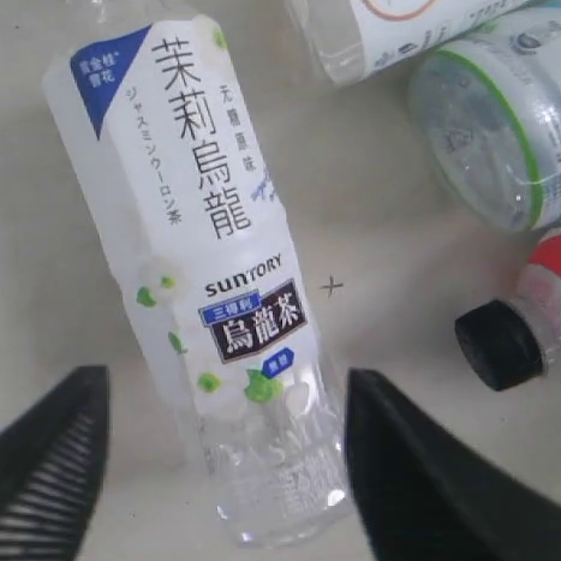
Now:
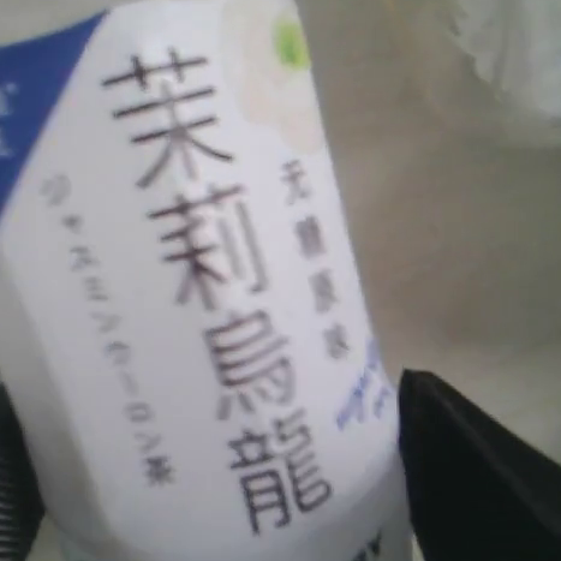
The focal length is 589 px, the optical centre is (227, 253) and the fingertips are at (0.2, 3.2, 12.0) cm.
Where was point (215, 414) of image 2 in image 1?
[198, 186]
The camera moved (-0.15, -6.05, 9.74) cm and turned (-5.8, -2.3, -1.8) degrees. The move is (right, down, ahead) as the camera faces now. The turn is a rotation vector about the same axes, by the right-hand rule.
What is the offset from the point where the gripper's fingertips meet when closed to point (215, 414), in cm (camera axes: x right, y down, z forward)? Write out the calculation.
Match in image 1: (198, 186)
Lens distortion: small
Without the rotation = (198, 186) rotated by (5.8, 2.3, 1.8) degrees = (224, 124)
Shift in y = 124 - 414 = -290 px
Pixels from centre = 124 - 253 = -129 px
Depth = (focal length · move down - pixels from centre · move ahead) / shift = (589 · (-6.05) - (-129) · 9.74) / (-290) = (-3563.45 - (-1256.46)) / (-290) = -2306.99 / (-290) = 8.0 cm
Right of the camera = (x - centre x) · depth / focal length = (215 - 227) · 8.0 / 589 = -0.2 cm
Down from the camera = (y - centre y) · depth / focal length = (414 - 253) · 8.0 / 589 = 2.2 cm
From the fingertips = (right, down, depth) - fingertips = (-0.2, 2.2, 8.0) - (0.2, 3.2, 12.0) = (-0.4, -1.0, -4.0) cm
Between the fingers? no
